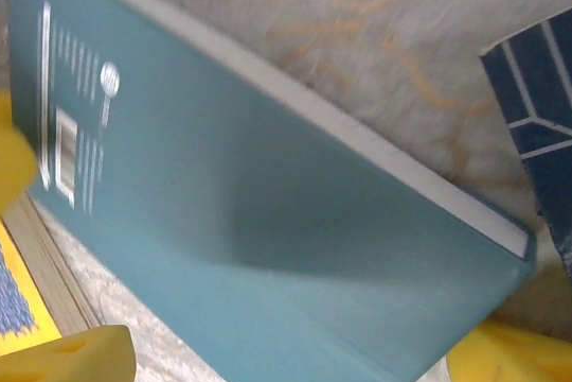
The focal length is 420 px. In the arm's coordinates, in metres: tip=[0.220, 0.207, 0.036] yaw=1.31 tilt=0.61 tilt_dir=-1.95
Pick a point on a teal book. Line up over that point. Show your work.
Teal book: pixel (309, 258)
Where the gripper would land: (304, 325)
Gap right in the picture ≈ 0.002 m
Gap up in the picture ≈ 0.018 m
Picture right, in the arm's axes = (cos(yaw), sin(yaw)) = (cos(1.31), sin(1.31)) = (0.258, 0.966)
Picture up, in the arm's axes = (-sin(yaw), cos(yaw)) = (-0.966, 0.258)
Move = gap right × picture right + gap up × picture up = 0.002 × (0.258, 0.966) + 0.018 × (-0.966, 0.258) = (-0.017, 0.007) m
Target = tip + move = (0.220, 0.207) + (-0.017, 0.007) = (0.203, 0.214) m
Distance to move = √((-0.017)² + 0.007²) = 0.018 m
Lined up to begin with (within 0.02 m)? 0.018 < 0.02, so yes
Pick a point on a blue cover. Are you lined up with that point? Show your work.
Blue cover: pixel (554, 73)
Where the gripper would land: (304, 325)
Gap right in the picture ≈ 0.040 m
Gap up in the picture ≈ 0.058 m
Picture right, in the arm's axes = (cos(yaw), sin(yaw)) = (cos(1.31), sin(1.31)) = (0.258, 0.966)
Picture up, in the arm's axes = (-sin(yaw), cos(yaw)) = (-0.966, 0.258)
Move = gap right × picture right + gap up × picture up = 0.040 × (0.258, 0.966) + 0.058 × (-0.966, 0.258) = (-0.046, 0.054) m
Target = tip + move = (0.220, 0.207) + (-0.046, 0.054) = (0.174, 0.261) m
Distance to move = √((-0.046)² + 0.054²) = 0.071 m
Lined up (within 0.02 m)? 0.071 ≥ 0.02, so no
